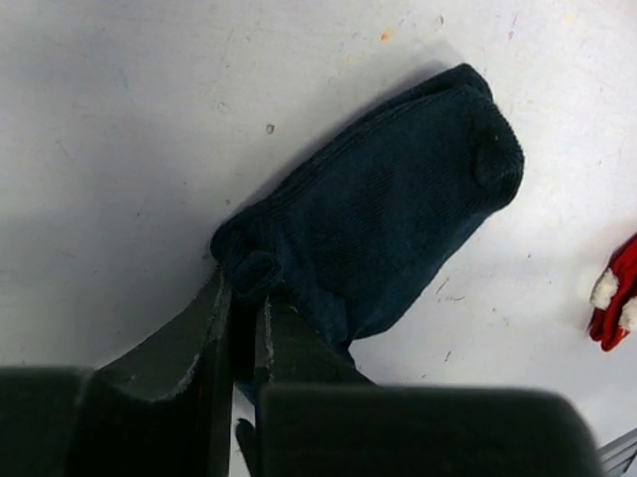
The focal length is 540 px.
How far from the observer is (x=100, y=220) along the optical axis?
4.91 inches

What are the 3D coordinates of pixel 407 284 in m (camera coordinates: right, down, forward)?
(0.030, 0.015, 0.187)

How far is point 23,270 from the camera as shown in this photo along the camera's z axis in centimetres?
11.9

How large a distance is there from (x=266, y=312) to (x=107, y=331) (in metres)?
0.059

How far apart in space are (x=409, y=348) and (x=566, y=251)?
0.113 metres

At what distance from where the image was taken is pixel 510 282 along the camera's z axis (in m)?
0.272

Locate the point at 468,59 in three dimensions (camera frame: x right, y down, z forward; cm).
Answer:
(4.9, -5.9, 17.7)

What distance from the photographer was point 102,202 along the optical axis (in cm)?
12.3

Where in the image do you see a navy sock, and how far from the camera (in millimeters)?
(383, 214), 167 millimeters

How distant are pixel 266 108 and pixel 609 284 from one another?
28.2 centimetres

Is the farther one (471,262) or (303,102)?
(471,262)

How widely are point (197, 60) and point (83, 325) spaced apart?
0.242 ft

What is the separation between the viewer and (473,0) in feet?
0.544

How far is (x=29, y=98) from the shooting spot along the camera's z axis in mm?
103

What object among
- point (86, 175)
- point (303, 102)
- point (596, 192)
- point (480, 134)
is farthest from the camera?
point (596, 192)

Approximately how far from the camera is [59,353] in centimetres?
13.5

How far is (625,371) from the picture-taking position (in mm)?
484

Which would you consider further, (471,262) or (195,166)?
(471,262)
